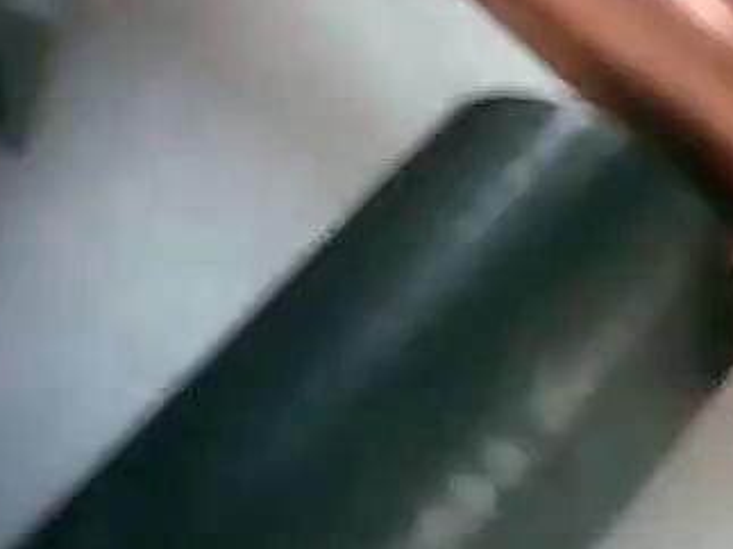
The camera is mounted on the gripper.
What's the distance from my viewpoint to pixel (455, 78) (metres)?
0.13 metres
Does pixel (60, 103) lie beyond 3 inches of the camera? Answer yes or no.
yes
